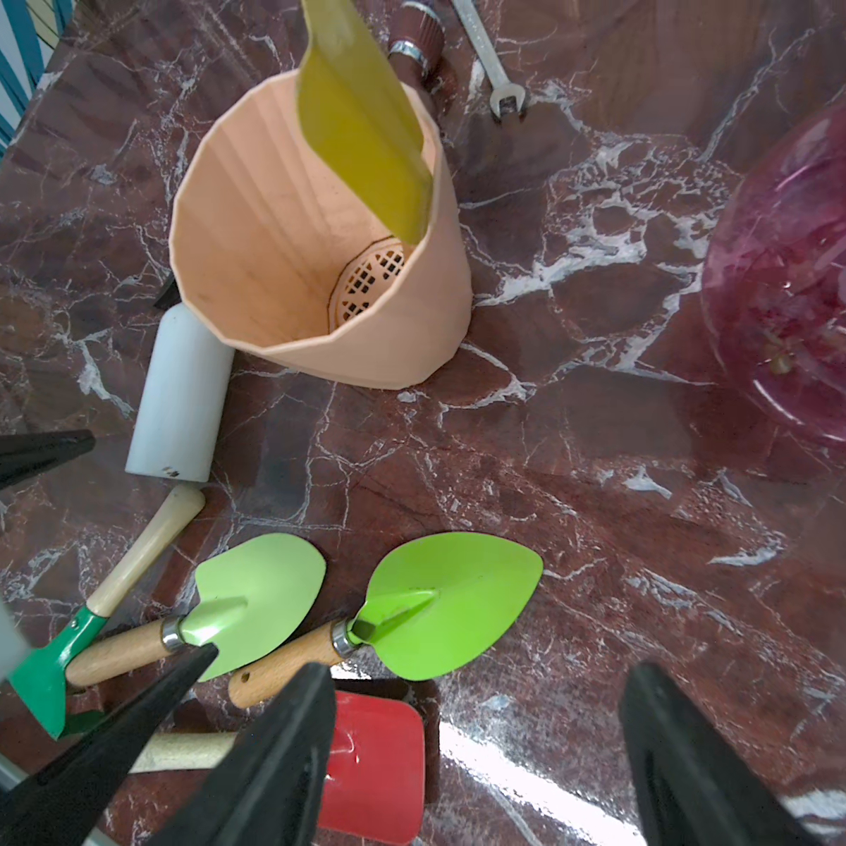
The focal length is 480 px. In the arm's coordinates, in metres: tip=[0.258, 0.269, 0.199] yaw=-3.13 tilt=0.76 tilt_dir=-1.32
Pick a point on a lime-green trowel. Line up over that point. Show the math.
Lime-green trowel: at (452, 586)
Spot straight below the gripper: (549, 602)
Offset right in the image ≈ -0.053 m
Offset up in the image ≈ 0.008 m
Image right, in the arm's axes = (cos(yaw), sin(yaw)) = (cos(-3.13), sin(-3.13)) = (-1.000, -0.012)
Image up, in the arm's axes = (-sin(yaw), cos(yaw)) = (0.012, -1.000)
Move = offset right × image right + offset up × image up = -0.053 × (-1.000, -0.012) + 0.008 × (0.012, -1.000) = (0.053, -0.007) m
New position = tip + move = (0.258, 0.269) + (0.053, -0.007) = (0.311, 0.262) m
Length of the move = √(0.053² + (-0.007)²) = 0.053 m
Lined up to begin with (within 0.02 m)? 0.053 ≥ 0.02, so no
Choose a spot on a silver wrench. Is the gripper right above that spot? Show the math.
Silver wrench: at (509, 95)
Spot straight below the gripper: (549, 602)
Offset right in the image ≈ -0.017 m
Offset up in the image ≈ 0.318 m
Image right, in the arm's axes = (cos(yaw), sin(yaw)) = (cos(-3.13), sin(-3.13)) = (-1.000, -0.012)
Image up, in the arm's axes = (-sin(yaw), cos(yaw)) = (0.012, -1.000)
Move = offset right × image right + offset up × image up = -0.017 × (-1.000, -0.012) + 0.318 × (0.012, -1.000) = (0.021, -0.318) m
New position = tip + move = (0.258, 0.269) + (0.021, -0.318) = (0.279, -0.049) m
Length of the move = √(0.021² + (-0.318)²) = 0.319 m
Lined up (within 0.02 m)? 0.319 ≥ 0.02, so no
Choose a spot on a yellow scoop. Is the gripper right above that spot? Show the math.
Yellow scoop: at (358, 121)
Spot straight below the gripper: (549, 602)
Offset right in the image ≈ -0.045 m
Offset up in the image ≈ 0.152 m
Image right, in the arm's axes = (cos(yaw), sin(yaw)) = (cos(-3.13), sin(-3.13)) = (-1.000, -0.012)
Image up, in the arm's axes = (-sin(yaw), cos(yaw)) = (0.012, -1.000)
Move = offset right × image right + offset up × image up = -0.045 × (-1.000, -0.012) + 0.152 × (0.012, -1.000) = (0.047, -0.151) m
New position = tip + move = (0.258, 0.269) + (0.047, -0.151) = (0.305, 0.118) m
Length of the move = √(0.047² + (-0.151)²) = 0.158 m
Lined up (within 0.02 m)? 0.158 ≥ 0.02, so no
